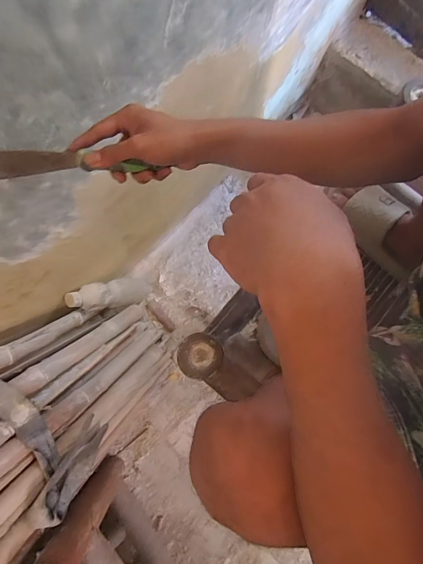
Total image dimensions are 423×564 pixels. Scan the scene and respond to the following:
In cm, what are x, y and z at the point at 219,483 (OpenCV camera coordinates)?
(0.6, 13.7, 23.2)

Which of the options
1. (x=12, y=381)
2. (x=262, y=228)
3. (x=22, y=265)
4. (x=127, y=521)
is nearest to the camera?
(x=262, y=228)

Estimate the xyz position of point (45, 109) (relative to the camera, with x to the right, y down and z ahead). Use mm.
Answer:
(-176, -183, 362)

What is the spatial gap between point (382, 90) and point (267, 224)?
2.801ft

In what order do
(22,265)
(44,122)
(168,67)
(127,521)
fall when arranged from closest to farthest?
(44,122)
(168,67)
(22,265)
(127,521)

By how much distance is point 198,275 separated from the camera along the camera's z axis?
3.154 ft

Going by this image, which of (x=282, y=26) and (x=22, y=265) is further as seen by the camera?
(x=282, y=26)

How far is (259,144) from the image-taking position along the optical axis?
372mm

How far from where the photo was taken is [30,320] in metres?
0.70

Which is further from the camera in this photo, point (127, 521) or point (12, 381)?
point (127, 521)

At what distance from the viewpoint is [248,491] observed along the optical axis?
221 millimetres

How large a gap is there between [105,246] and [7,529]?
0.49 metres

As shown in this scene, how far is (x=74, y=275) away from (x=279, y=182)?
593mm

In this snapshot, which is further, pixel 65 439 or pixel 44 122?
pixel 65 439

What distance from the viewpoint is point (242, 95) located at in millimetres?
677

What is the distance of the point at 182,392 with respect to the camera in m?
0.91

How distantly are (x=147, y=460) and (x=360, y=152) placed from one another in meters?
0.85

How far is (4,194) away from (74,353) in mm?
387

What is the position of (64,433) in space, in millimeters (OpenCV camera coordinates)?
(-251, 259, 585)

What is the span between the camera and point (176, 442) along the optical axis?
87.6 cm

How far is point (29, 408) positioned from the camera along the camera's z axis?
21.52 inches

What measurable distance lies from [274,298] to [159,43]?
39.6cm

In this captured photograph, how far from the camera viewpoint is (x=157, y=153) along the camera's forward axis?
0.36 m
